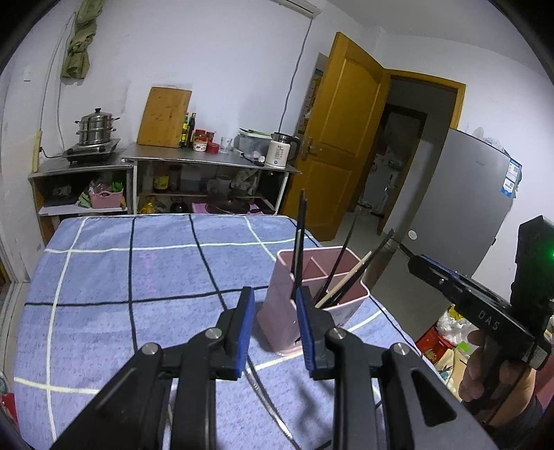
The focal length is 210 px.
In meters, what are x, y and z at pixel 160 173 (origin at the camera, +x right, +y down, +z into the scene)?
(-0.803, -0.451, 1.302)

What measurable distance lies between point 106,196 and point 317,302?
1214 mm

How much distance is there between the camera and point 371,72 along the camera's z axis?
1302 millimetres

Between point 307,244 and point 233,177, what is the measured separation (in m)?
1.213

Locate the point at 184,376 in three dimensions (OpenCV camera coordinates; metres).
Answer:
(-0.029, 0.045, 0.054)

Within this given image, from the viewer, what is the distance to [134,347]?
229 mm

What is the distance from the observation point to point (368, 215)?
360.7cm

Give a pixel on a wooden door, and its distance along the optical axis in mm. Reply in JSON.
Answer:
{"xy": [343, 138], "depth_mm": 1616}

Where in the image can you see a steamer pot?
(95, 128)

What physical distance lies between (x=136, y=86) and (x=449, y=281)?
175.6 centimetres

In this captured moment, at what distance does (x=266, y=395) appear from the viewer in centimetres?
23.5

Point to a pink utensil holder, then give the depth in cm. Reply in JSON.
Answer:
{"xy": [287, 305], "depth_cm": 27.0}

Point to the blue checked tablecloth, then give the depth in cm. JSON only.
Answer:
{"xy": [139, 270], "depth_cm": 35.6}

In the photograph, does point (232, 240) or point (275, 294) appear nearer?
point (275, 294)

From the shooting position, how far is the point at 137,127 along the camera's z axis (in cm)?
113.7

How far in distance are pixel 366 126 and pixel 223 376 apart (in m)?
2.109

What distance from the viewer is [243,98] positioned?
139.2cm

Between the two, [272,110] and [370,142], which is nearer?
[272,110]

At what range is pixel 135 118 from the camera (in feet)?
3.596

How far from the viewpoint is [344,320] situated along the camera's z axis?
1.094 ft

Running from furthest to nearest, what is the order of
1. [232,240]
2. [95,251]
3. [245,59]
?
1. [245,59]
2. [232,240]
3. [95,251]
